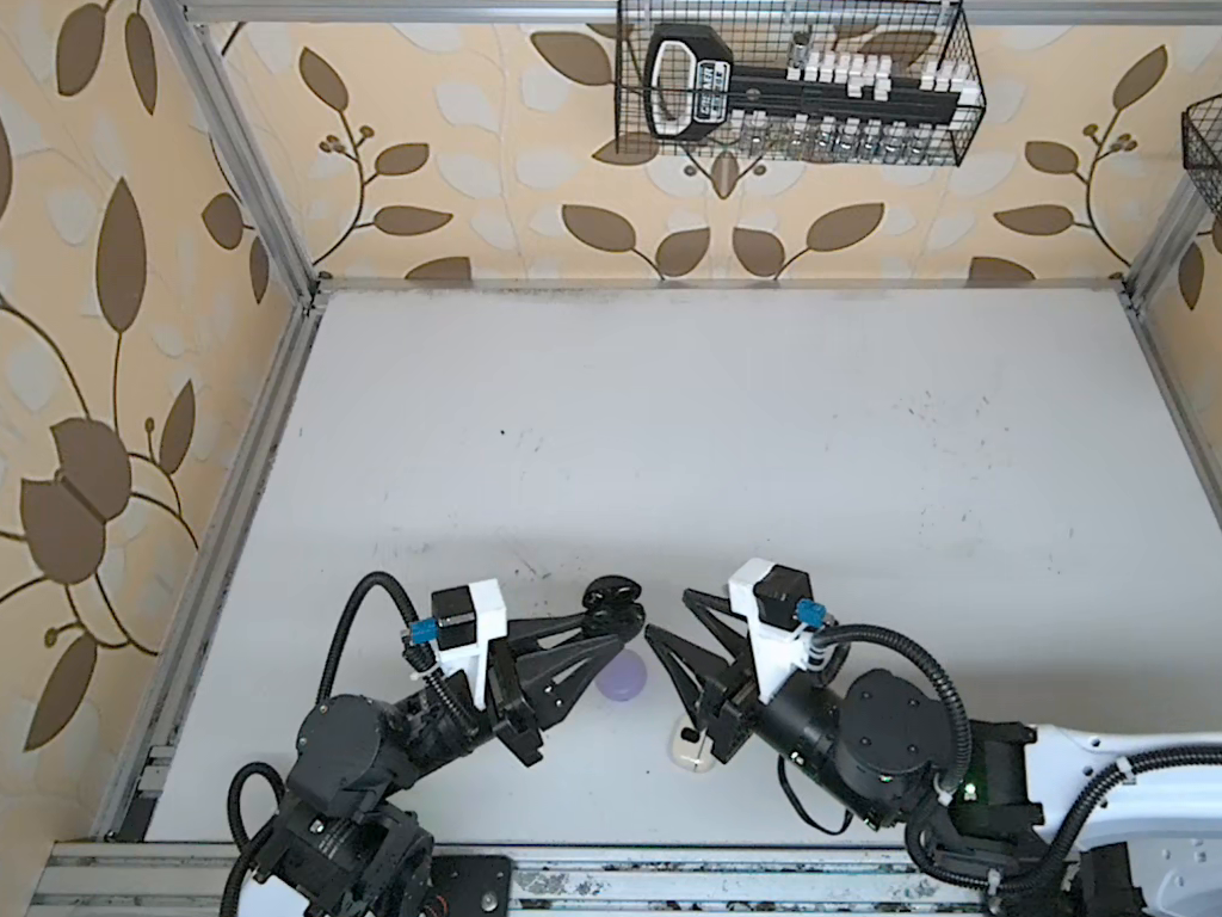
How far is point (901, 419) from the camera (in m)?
1.088
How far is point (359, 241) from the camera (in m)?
1.209
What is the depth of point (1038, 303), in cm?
123.0
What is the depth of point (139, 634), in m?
0.897
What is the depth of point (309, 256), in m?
1.236
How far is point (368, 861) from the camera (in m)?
0.590
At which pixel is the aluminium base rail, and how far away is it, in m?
(791, 909), 0.761 m
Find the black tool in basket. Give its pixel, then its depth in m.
(692, 88), 0.851 m
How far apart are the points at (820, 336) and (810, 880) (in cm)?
65.8
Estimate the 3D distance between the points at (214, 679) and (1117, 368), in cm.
112.2
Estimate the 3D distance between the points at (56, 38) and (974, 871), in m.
0.984
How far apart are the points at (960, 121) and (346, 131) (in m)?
0.715
